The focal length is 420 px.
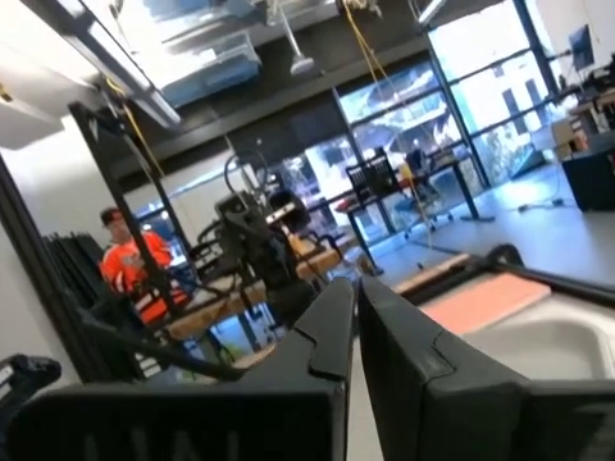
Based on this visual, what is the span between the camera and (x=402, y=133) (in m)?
4.770

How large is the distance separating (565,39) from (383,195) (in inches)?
90.25

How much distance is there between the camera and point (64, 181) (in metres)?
3.806

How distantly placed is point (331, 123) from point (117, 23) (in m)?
2.316

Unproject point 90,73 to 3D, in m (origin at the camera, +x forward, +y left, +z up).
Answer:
(3.669, 1.883, 1.363)

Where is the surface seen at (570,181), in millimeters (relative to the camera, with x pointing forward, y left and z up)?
(3230, -2103, 393)

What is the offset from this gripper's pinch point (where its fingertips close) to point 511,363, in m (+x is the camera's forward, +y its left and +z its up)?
(0.341, -0.211, -0.128)

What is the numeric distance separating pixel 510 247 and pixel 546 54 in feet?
15.230

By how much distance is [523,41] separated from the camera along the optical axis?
4.702 meters

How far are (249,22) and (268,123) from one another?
109.0 cm

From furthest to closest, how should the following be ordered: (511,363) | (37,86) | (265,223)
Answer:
(37,86) > (265,223) > (511,363)

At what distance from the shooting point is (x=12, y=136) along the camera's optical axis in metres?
3.603

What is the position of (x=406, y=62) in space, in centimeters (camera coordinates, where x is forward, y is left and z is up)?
(472.9, -114.1, 193.1)

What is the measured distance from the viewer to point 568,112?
144.42 inches

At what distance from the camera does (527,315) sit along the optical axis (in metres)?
0.549

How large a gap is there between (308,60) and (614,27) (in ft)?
9.378

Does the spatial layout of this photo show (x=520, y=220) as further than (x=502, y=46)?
No

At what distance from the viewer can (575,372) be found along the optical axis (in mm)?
393

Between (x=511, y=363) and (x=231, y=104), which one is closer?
(x=511, y=363)

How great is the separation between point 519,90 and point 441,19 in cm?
121.5

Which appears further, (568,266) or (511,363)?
(568,266)

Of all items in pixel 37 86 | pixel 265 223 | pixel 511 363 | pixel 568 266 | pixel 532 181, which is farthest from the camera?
pixel 532 181

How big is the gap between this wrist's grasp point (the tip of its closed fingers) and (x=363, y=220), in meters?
4.608

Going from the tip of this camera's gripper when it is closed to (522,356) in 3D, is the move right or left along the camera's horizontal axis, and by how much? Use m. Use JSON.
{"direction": "right", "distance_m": 0.224}

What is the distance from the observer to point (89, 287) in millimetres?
3014

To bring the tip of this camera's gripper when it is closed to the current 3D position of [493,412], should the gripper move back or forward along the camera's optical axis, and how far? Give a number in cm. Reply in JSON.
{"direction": "back", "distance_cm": 6.9}

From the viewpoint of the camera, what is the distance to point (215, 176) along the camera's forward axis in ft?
15.399
